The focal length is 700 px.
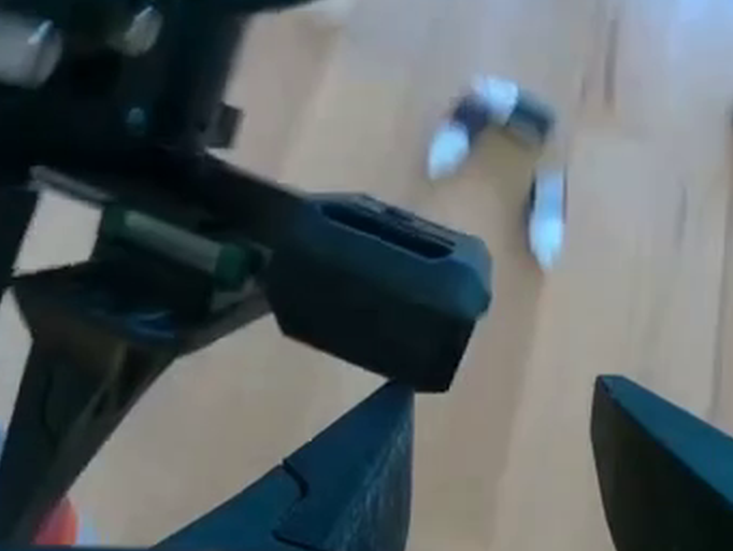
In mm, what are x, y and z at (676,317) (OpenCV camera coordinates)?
(159, 22, 346)

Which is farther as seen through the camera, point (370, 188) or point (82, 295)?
point (370, 188)

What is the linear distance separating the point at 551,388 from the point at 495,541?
2.95 inches

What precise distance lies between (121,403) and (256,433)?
16.8 cm

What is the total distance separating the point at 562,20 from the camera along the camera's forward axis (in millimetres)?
416

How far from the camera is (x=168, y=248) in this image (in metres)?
0.129

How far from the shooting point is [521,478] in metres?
0.308

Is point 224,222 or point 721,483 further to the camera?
point 224,222

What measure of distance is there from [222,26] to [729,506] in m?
0.115

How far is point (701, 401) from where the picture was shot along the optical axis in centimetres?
32.9

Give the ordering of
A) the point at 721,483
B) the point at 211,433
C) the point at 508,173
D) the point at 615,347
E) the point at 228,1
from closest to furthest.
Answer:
the point at 721,483, the point at 228,1, the point at 211,433, the point at 615,347, the point at 508,173

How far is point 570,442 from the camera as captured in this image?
1.037 ft

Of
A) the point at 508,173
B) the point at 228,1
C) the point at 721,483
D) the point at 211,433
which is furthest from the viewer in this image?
the point at 508,173

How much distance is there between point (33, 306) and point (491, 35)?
0.336 metres

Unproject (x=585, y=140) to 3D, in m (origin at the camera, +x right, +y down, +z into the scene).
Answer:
(0.123, -0.075, 0.383)

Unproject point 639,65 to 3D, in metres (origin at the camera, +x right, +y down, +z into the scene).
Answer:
(0.164, -0.126, 0.407)

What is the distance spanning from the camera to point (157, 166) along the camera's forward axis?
136 millimetres

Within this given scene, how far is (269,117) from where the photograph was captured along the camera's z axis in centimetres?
36.9

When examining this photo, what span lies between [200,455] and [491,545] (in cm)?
13.0

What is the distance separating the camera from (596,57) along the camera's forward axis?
407 mm

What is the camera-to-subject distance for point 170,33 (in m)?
0.125

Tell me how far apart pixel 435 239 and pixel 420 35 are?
32.2 centimetres

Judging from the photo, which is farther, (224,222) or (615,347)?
(615,347)
